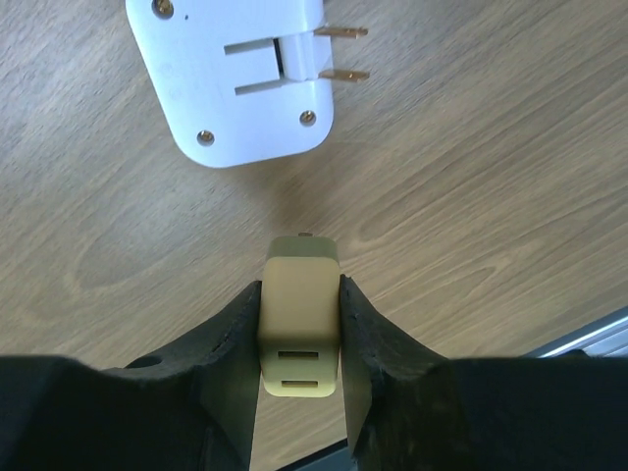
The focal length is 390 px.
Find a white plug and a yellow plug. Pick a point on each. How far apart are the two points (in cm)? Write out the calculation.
White plug: pixel (240, 69), depth ≈ 12.3 cm
Yellow plug: pixel (299, 311), depth ≈ 12.3 cm
Difference across the image ≈ 8.0 cm
Depth difference = 12.3 − 12.3 = 0.0 cm
Straight-line distance = √(difference across the image² + depth difference²) = √(8.0² + 0.0²) = 8.0 cm
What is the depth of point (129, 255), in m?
0.18
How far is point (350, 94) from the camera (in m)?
0.15
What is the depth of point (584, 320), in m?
0.29
